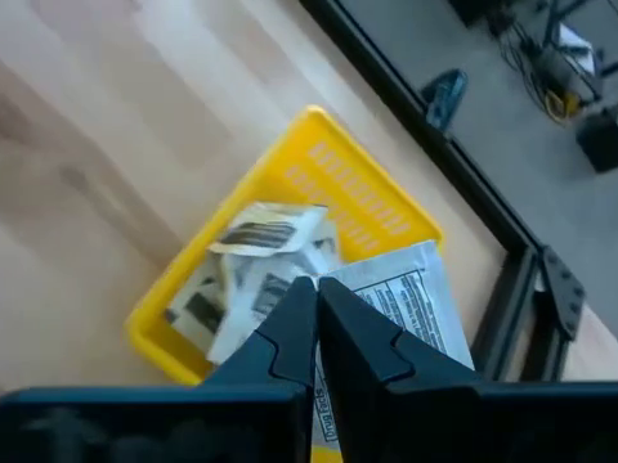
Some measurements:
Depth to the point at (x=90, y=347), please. 184 mm.
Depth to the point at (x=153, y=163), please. 227 mm.
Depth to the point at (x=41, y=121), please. 201 mm.
